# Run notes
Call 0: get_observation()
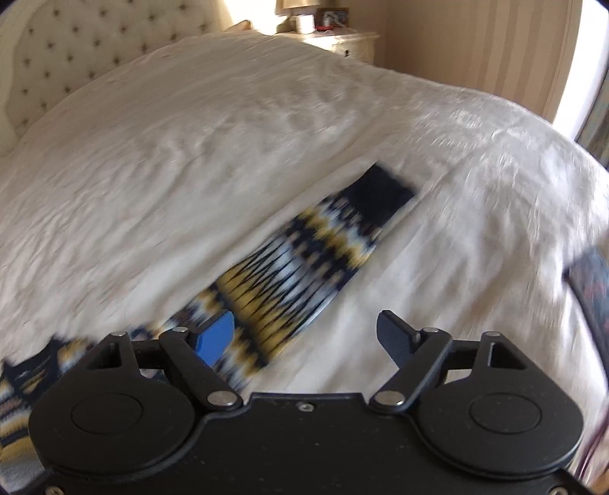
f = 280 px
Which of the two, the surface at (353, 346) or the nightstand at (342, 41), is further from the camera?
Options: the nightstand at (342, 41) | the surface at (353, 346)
the nightstand at (342, 41)

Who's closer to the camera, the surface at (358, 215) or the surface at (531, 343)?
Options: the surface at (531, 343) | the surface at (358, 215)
the surface at (531, 343)

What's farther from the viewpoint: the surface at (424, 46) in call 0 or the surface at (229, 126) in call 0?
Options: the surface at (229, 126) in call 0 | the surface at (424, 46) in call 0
the surface at (424, 46) in call 0

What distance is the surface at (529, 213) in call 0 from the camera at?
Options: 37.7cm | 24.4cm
24.4cm

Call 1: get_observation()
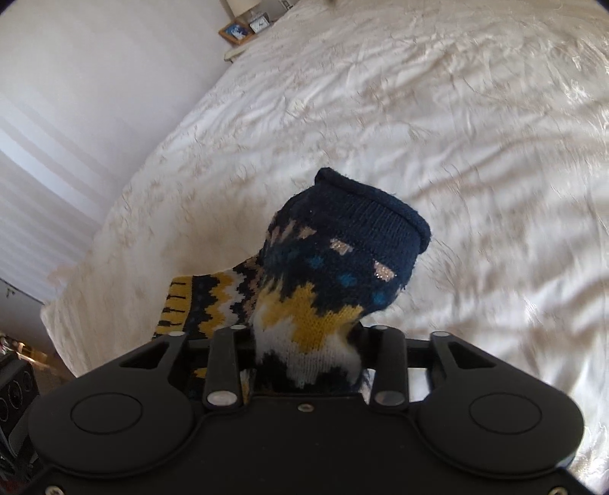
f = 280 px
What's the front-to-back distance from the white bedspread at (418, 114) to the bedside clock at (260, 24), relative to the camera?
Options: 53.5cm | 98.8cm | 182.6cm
98.8cm

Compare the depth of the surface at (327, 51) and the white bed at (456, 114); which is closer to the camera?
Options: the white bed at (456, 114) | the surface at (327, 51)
the white bed at (456, 114)

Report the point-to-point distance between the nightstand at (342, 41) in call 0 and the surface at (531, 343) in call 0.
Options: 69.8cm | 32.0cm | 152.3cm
152.3cm

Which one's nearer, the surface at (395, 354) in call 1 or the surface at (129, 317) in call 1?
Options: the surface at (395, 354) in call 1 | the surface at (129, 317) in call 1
the surface at (395, 354) in call 1

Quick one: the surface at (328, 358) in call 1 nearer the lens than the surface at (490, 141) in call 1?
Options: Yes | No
Yes

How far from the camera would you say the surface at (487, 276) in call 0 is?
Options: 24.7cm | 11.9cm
24.7cm

